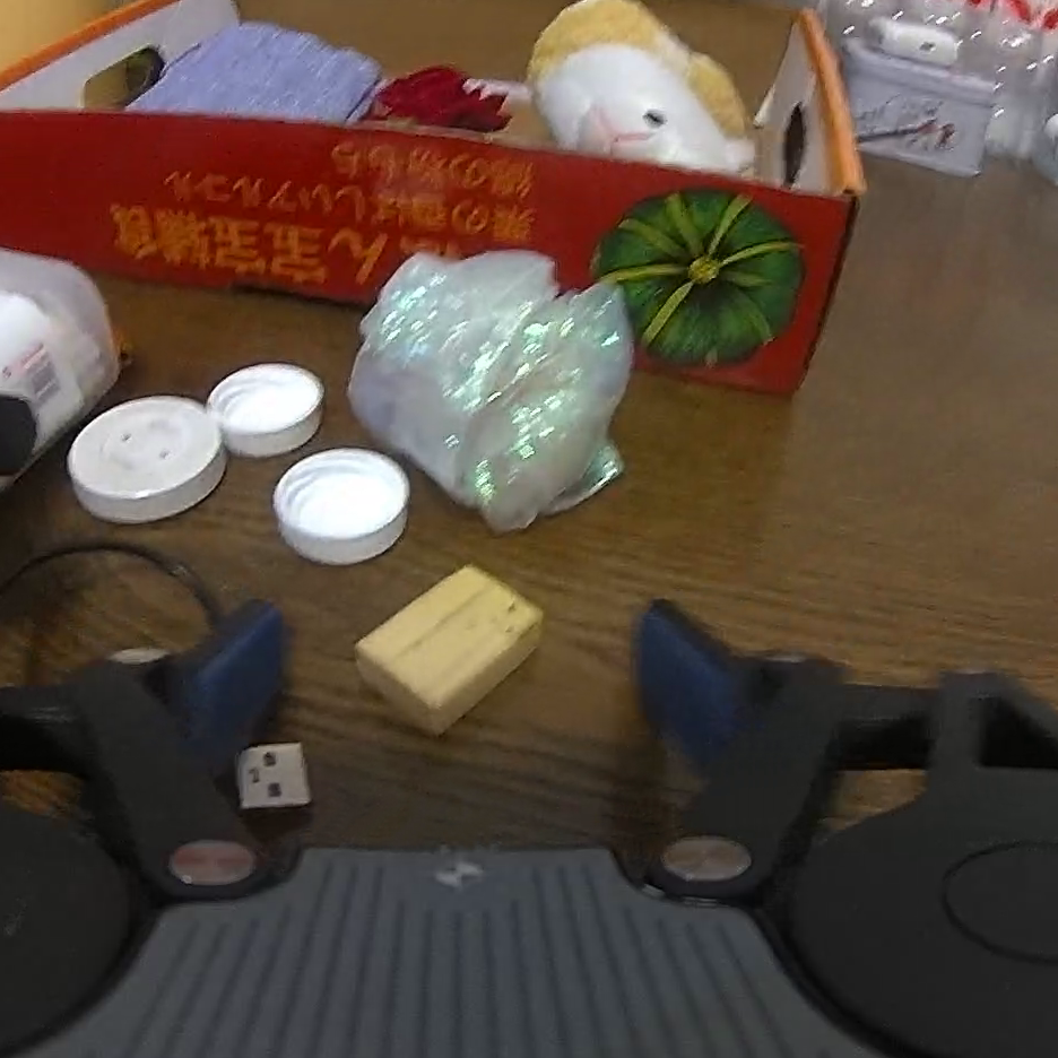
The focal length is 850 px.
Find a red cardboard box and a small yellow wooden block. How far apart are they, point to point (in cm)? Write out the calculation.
Red cardboard box: at (726, 268), depth ≈ 22.0 cm
Small yellow wooden block: at (468, 631), depth ≈ 15.7 cm
Offset in the image plane ≈ 10.7 cm
Depth offset = 22.0 − 15.7 = 6.3 cm
Distance = √(offset in the image plane² + depth offset²) = √(10.7² + 6.3²) = 12.4 cm
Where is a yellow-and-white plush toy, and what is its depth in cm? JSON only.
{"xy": [613, 79], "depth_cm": 27.1}
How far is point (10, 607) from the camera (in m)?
0.168
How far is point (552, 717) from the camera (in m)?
0.155
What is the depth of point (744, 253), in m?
0.216
